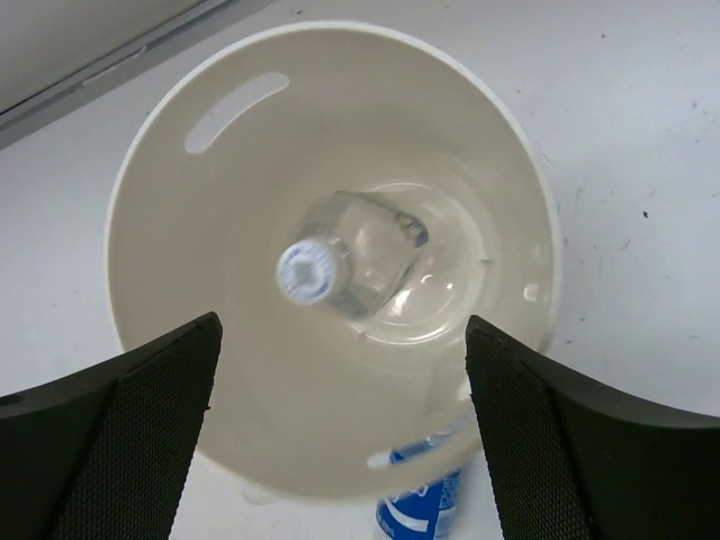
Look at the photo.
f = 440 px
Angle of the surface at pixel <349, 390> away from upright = 12 degrees
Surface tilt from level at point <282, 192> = 72 degrees
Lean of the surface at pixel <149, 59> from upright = 90 degrees
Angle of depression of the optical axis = 76 degrees
